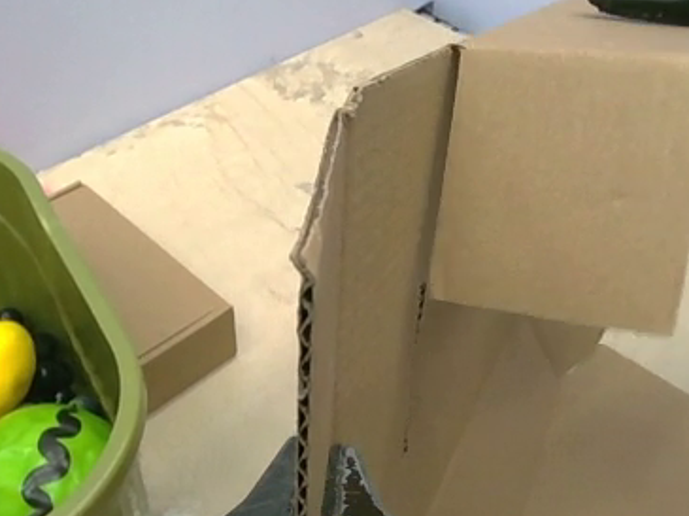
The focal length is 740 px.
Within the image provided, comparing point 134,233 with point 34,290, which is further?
point 134,233

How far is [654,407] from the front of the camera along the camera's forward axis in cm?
48.0

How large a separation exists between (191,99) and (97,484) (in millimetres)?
560

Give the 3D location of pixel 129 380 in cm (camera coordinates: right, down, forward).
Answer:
(-8.7, 5.0, 29.8)

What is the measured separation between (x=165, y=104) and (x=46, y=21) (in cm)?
14.8

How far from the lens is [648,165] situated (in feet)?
0.486

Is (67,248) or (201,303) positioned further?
(201,303)

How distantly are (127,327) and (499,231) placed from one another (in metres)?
0.356

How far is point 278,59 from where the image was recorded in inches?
32.61

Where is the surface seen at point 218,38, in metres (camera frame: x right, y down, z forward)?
(-0.124, -0.214, 0.754)

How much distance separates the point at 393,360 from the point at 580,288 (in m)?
0.044

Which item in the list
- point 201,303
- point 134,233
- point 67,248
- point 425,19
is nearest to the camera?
point 67,248

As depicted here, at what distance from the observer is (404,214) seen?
152mm

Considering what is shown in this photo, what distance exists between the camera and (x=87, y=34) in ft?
2.132

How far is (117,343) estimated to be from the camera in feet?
1.027

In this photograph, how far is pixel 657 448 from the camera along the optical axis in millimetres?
453

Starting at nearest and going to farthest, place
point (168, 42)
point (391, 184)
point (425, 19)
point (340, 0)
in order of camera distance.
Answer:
point (391, 184)
point (168, 42)
point (340, 0)
point (425, 19)

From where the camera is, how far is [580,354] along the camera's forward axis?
1.646ft

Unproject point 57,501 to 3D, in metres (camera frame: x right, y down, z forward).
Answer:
(-0.121, 0.102, 0.302)

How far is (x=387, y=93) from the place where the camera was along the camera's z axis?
0.134m

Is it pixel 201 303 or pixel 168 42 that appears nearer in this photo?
pixel 201 303

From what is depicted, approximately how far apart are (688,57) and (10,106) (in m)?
0.601
